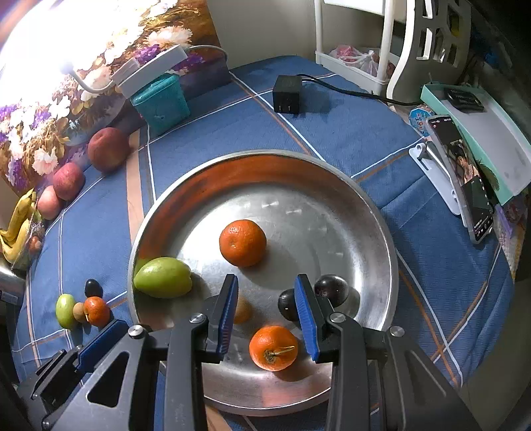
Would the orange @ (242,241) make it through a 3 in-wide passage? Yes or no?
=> yes
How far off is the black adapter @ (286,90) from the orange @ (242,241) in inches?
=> 8.5 in
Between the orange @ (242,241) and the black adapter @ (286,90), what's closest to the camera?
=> the orange
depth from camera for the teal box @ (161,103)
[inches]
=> 9.5 in
